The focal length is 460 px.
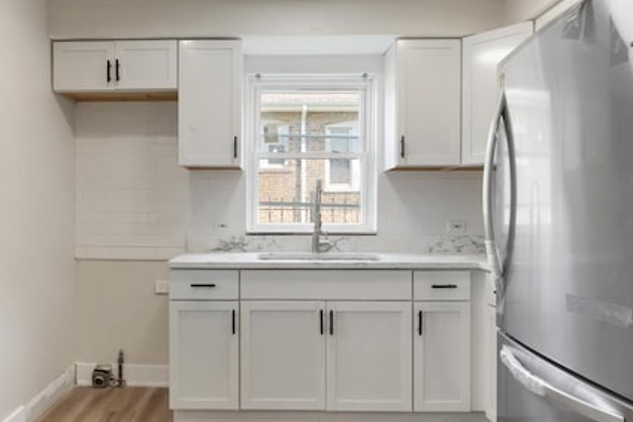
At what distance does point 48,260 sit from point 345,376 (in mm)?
1819

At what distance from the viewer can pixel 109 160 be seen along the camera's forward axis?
116 inches

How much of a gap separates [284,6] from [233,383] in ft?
7.08

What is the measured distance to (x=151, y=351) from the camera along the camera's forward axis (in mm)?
2953

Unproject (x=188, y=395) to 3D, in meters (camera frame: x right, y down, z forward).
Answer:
(-0.68, 0.99, 2.38)

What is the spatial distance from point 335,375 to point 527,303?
1238 mm

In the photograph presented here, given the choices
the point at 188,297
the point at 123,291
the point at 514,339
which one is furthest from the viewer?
the point at 123,291

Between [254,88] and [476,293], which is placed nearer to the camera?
[476,293]

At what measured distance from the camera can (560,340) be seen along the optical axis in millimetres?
1384

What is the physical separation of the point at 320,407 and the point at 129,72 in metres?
2.21

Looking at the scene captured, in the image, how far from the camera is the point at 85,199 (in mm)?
2922

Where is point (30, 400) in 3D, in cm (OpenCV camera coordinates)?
(-155, 103, 232)

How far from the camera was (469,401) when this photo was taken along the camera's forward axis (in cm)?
256

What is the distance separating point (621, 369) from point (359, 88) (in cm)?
246

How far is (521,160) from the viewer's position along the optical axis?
1578 mm

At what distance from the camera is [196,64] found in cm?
270

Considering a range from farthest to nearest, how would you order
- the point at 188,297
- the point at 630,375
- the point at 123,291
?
the point at 123,291 → the point at 188,297 → the point at 630,375

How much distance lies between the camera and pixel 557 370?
141cm

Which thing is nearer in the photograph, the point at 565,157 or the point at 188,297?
the point at 565,157

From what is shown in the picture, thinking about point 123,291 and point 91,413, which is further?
point 123,291

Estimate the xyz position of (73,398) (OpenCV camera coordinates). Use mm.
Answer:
(-1495, 1160, 2669)

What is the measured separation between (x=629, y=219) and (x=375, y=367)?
1630 mm

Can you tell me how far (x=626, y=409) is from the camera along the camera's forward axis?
118cm
